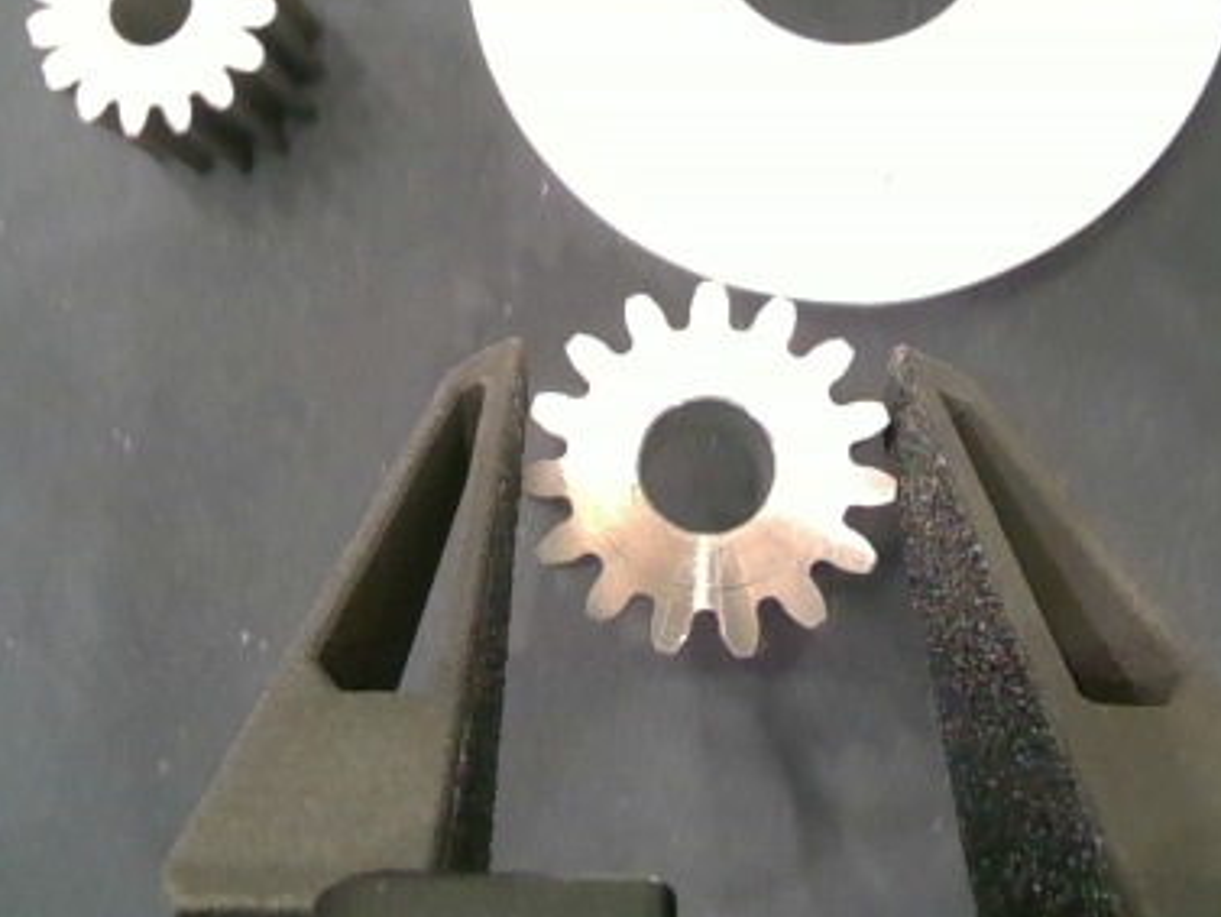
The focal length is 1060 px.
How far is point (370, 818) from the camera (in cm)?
6.7
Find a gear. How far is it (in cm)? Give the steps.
Position in the image: (704, 364)
Edges: (705, 612), (719, 285)
Apparent span = sqrt((719 - 705)**2 + (612 - 285)**2) = 327 px
Actual span ~ 3.7 cm
Depth = focal length * actual span / apparent span = 1060 * 3.7 / 327 = 12.0 cm
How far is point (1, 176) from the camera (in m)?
0.197
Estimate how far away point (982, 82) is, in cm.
18.5
